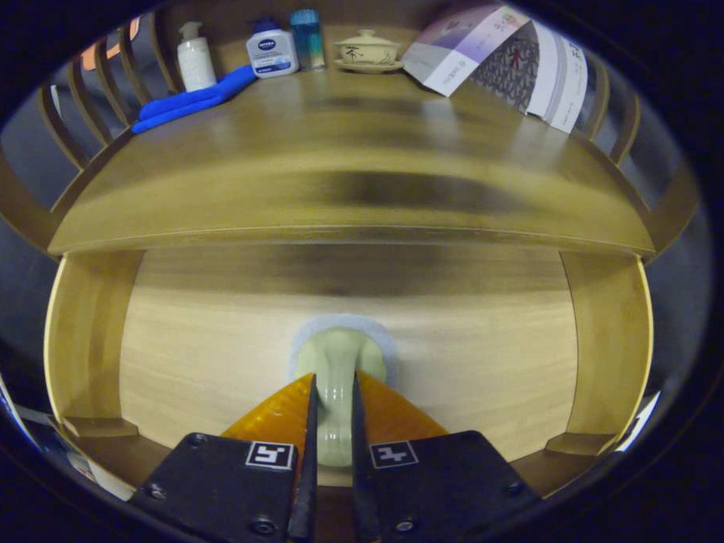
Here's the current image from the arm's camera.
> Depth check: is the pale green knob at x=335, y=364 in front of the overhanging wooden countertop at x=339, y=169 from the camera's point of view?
No.
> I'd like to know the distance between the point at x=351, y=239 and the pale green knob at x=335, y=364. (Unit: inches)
Roughly 3.3 inches.
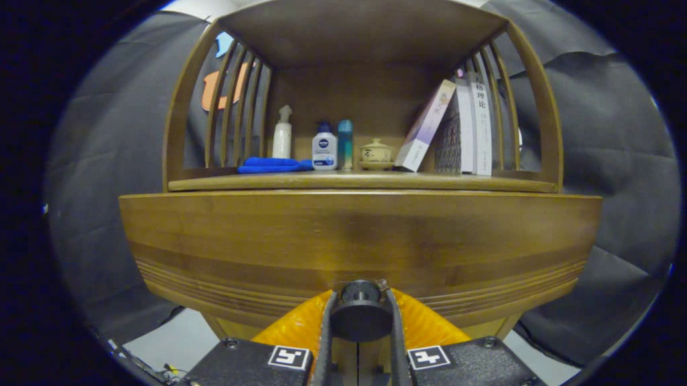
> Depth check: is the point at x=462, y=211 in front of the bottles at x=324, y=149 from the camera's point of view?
Yes.
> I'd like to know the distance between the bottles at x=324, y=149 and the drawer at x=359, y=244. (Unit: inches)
Roughly 13.8 inches.
